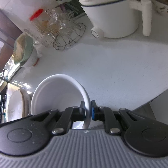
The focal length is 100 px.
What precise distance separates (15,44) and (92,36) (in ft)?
1.27

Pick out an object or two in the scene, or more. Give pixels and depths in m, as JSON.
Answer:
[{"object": "single white bowl", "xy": [58, 95], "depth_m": 0.173}]

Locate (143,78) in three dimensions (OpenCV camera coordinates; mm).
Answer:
(145, -12, 200)

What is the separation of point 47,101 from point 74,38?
0.29 metres

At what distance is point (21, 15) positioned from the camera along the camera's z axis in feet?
1.18

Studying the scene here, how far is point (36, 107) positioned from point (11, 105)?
14.27 inches

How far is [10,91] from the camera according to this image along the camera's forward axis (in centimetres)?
51.0

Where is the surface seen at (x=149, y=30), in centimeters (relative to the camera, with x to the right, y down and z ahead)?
(17.8, -14.2, 18.5)

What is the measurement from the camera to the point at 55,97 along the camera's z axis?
0.17 metres

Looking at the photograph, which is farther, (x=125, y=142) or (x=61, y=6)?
(x=61, y=6)

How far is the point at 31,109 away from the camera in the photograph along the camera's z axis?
0.15 m

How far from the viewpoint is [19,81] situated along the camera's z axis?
1.547 ft

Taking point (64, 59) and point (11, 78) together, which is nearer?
point (64, 59)

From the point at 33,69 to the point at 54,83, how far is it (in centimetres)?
34.2

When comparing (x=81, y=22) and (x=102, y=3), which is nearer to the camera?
(x=102, y=3)

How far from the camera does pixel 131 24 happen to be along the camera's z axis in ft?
0.70

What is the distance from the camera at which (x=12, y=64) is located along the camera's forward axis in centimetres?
53.6

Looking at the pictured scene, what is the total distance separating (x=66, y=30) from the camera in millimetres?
288
